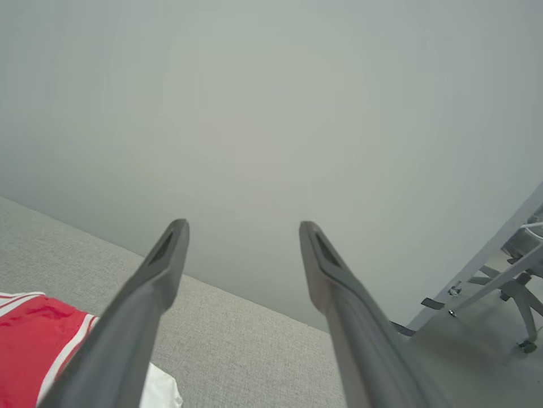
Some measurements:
The camera sees the point at (233, 267) at a depth of 63.5cm.
The vector from the point at (254, 141) to the point at (306, 140) has a length of 9.4cm.
The z-distance from the camera to the point at (306, 140) is 50.0cm.
The camera sees the point at (187, 161) at a depth of 54.0cm.
Going straight from the point at (187, 161) to the point at (179, 234) covers 47.7cm.
The range from the camera to the point at (466, 41) is 41.9cm.
The point at (392, 52) appears at a camera distance of 43.2cm.
The point at (254, 141) lies at roughly 50.9cm from the camera.
